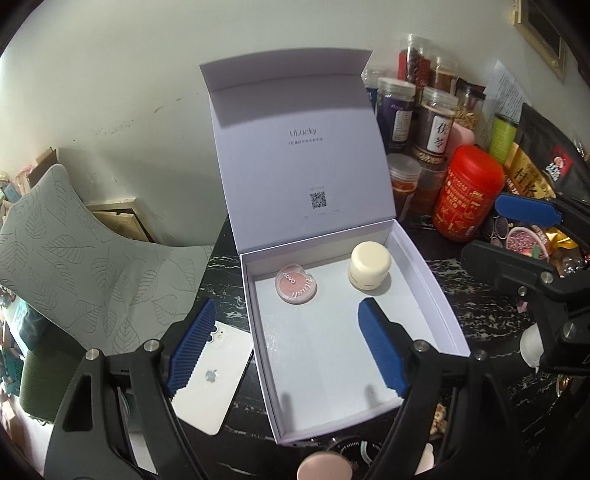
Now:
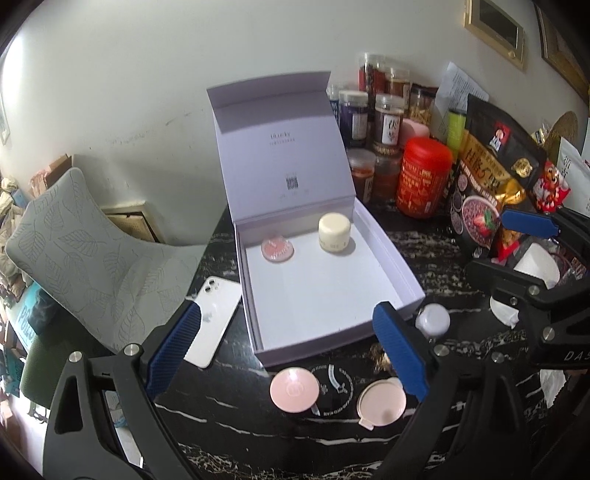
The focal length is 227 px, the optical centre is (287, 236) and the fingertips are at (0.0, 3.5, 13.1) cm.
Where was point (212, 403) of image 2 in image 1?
[225, 469]
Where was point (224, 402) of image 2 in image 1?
[239, 469]
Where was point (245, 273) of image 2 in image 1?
[256, 321]
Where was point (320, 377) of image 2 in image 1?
[351, 456]
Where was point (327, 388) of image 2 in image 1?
[358, 464]
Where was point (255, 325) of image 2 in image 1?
[272, 392]
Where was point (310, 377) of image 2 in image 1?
[342, 463]
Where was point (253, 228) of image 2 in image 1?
[265, 258]
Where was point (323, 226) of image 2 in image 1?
[358, 262]
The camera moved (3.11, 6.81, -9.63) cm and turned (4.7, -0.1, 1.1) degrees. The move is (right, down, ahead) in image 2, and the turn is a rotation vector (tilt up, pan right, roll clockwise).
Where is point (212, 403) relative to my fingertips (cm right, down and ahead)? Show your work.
Same point in image 1: (225, 469)
Lens distortion: too large to triangulate
Depth by eye ≈ 22.2 cm
Right of the camera ≈ -9.8 cm
Down from the camera ≈ 21.5 cm
From the fingertips = (right, down, depth) − fingertips = (-9.8, 21.5, 22.2) − (0.0, 3.5, 13.1) = (-9.8, 18.0, 9.1) cm
Is that point where the fingertips would close? no
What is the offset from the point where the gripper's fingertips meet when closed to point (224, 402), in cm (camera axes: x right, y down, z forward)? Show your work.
Same point in image 1: (239, 469)
Lens distortion: too large to triangulate
Depth by eye ≈ 22.4 cm
Right of the camera ≈ -8.2 cm
Down from the camera ≈ 21.2 cm
From the fingertips = (right, down, depth) − fingertips = (-8.2, 21.2, 22.4) − (0.0, 3.5, 13.1) = (-8.2, 17.7, 9.3) cm
Is that point where the fingertips would close? no
